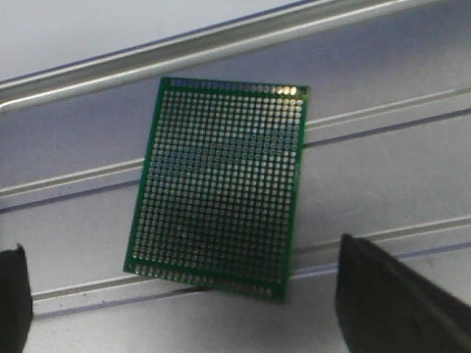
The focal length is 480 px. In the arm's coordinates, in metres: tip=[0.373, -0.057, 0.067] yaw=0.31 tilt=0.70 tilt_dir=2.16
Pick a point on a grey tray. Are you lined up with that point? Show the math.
Grey tray: at (391, 52)
Spot straight below the gripper: (224, 288)
Offset right in the image ~ 0.068 m
Offset up in the image ~ 0.085 m
Image right, in the arm's axes = (cos(yaw), sin(yaw)) = (cos(0.31), sin(0.31)) = (0.952, 0.305)
Image up, in the arm's axes = (-sin(yaw), cos(yaw)) = (-0.305, 0.952)
Move = offset right * image right + offset up * image up = 0.068 * (0.952, 0.305) + 0.085 * (-0.305, 0.952) = (0.039, 0.102) m
Goal = tip + move = (0.373, -0.057) + (0.039, 0.102) = (0.412, 0.045) m
Length of the move = sqrt(0.039**2 + 0.102**2) = 0.109 m
Lined up (within 0.02 m)? 0.109 >= 0.02, so no
